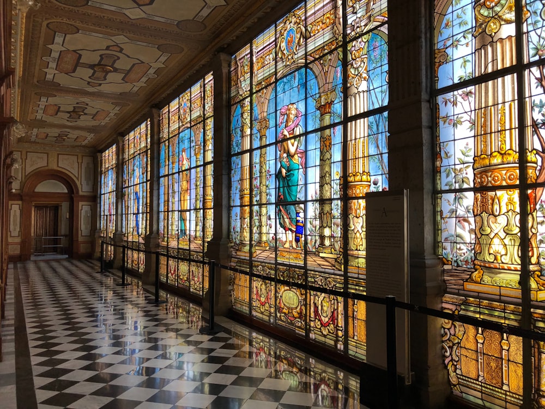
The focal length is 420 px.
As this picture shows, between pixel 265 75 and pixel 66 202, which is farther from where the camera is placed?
pixel 66 202

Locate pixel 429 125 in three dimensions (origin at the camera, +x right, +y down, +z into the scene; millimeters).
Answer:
(1626, -817, 4367)

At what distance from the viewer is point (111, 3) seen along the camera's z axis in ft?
24.1

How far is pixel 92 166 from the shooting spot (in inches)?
897

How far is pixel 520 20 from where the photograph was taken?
3639mm

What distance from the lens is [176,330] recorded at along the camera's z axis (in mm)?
7266

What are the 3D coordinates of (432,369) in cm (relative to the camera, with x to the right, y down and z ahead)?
(157, 161, 412)

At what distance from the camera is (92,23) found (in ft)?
26.6

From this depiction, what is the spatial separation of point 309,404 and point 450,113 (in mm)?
3284

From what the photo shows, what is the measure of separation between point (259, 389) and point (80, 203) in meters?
20.8

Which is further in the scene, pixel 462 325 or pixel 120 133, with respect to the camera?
pixel 120 133

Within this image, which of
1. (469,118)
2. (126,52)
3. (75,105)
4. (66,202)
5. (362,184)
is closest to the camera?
(469,118)

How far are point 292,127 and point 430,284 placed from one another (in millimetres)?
3452

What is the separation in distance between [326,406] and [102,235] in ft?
64.9

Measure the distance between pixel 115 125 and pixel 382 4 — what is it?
14187 mm

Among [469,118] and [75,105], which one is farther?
[75,105]

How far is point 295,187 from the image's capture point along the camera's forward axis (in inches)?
258

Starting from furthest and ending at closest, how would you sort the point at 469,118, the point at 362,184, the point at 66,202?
1. the point at 66,202
2. the point at 362,184
3. the point at 469,118

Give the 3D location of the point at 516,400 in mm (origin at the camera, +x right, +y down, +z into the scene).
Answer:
(2090, 1670, 3598)

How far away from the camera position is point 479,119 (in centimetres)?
400

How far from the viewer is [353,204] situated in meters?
5.44

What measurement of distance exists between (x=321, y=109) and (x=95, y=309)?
6593 millimetres

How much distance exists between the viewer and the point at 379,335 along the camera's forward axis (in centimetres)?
414
